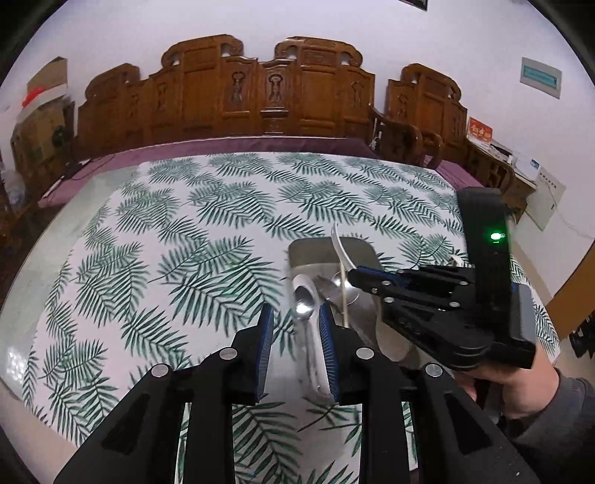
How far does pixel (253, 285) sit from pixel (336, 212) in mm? Around 240 millimetres.
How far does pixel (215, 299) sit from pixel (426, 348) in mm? Around 264 millimetres.
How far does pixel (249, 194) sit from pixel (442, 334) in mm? Around 468 millimetres.
